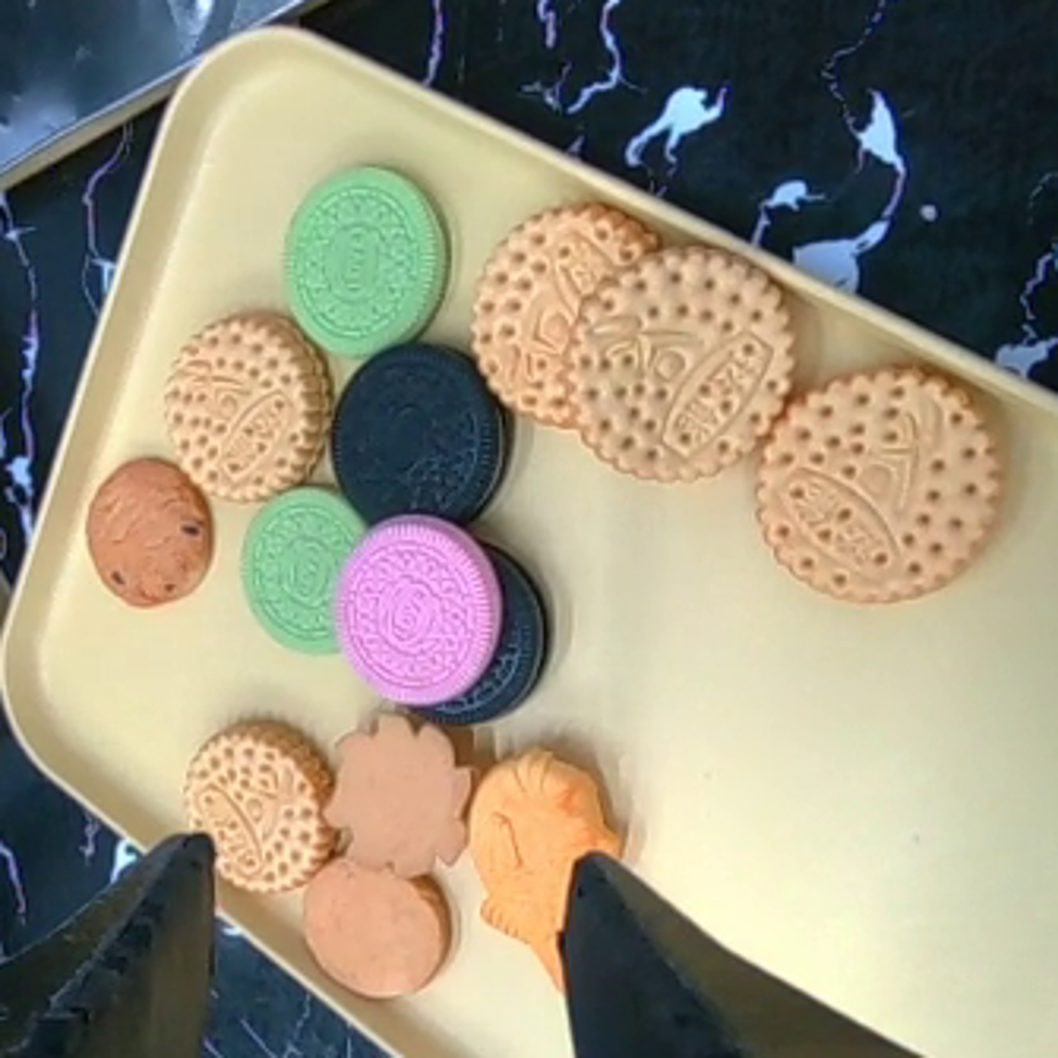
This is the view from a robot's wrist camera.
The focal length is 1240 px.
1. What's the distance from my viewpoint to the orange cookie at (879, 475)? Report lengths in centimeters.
Approximately 24.7 cm
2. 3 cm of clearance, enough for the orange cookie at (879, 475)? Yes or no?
No
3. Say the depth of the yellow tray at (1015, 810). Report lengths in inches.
Approximately 10.1 in
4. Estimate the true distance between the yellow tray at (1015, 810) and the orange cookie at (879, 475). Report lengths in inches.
Approximately 3.0 in
